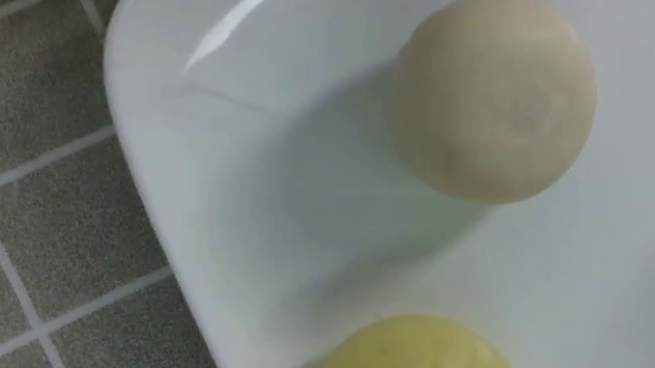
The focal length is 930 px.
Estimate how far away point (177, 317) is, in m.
0.258
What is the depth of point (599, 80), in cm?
27.0
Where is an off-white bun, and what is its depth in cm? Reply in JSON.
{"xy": [491, 96], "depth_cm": 21.7}
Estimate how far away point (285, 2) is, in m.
0.249
